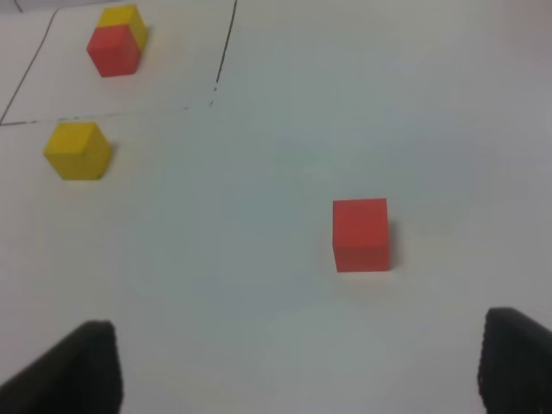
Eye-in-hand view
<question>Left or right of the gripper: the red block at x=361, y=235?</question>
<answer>Right.</answer>
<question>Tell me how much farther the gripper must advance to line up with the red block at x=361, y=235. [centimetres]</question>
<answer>Roughly 23.5 centimetres.</answer>
